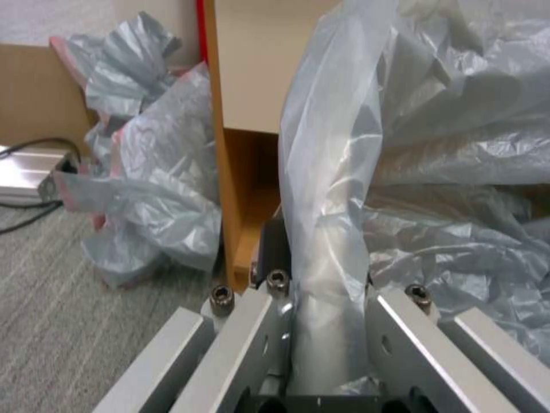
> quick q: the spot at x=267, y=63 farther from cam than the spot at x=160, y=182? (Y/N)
N.
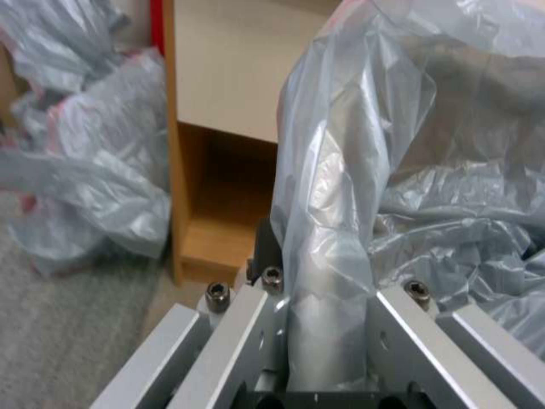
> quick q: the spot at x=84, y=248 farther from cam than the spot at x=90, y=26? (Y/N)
N.
